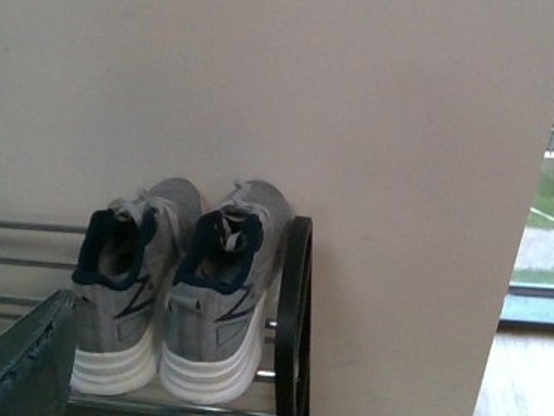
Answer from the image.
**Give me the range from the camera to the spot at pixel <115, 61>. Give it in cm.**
I'd estimate 59.6 centimeters.

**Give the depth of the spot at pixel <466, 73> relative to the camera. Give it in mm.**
About 564 millimeters.

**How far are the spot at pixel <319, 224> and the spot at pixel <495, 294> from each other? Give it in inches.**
Estimated: 9.3 inches.

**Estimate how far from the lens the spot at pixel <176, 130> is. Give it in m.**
The spot at pixel <176, 130> sits about 0.634 meters away.

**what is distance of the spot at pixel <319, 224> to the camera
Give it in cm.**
It's roughly 68.8 centimeters from the lens.

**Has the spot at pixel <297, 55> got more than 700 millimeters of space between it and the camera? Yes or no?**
no

